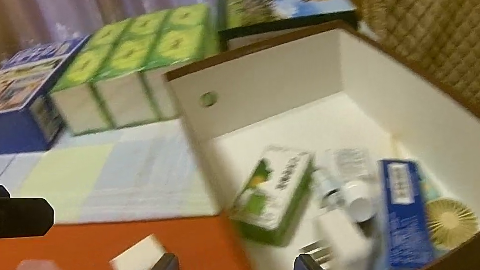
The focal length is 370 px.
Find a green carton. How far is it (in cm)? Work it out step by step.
Pixel: (272, 193)
Opposite edges: (247, 180), (305, 209)
Size in pixels = √((305 - 247)² + (209 - 180)²) = 65 px
Real size ≈ 6.9 cm
Depth = focal length × real size / size in pixels = 370 × 6.9 / 65 = 39.3 cm
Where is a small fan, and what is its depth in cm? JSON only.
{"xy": [449, 223], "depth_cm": 29.2}
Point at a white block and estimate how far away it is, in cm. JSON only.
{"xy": [139, 252], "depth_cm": 35.5}
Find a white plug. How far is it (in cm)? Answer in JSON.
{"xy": [341, 242], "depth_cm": 29.2}
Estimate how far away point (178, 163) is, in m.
0.479
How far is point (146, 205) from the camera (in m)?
0.431
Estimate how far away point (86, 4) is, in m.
1.439
